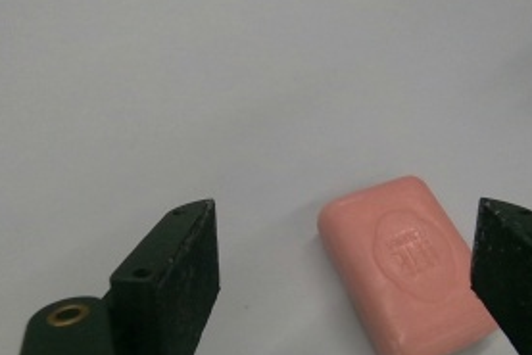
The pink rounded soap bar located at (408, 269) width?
5.3 centimetres
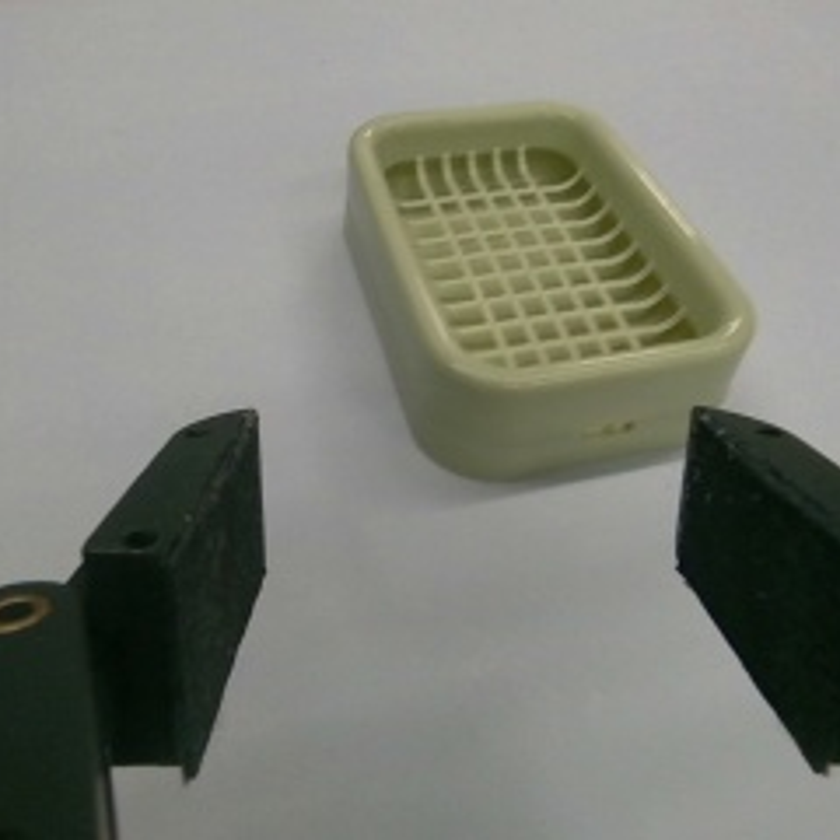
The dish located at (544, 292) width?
9.1 centimetres
